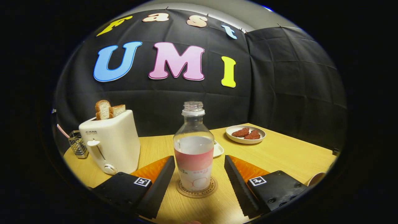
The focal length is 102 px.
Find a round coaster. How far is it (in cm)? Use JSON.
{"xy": [196, 190], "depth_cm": 14.9}
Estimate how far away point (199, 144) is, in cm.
12.5
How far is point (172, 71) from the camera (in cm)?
52.3
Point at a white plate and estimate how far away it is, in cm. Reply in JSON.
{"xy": [245, 139], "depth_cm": 42.1}
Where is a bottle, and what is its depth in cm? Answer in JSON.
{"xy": [193, 149], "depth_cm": 12.3}
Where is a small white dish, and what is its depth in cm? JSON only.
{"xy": [218, 149], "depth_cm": 35.8}
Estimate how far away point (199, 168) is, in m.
0.130
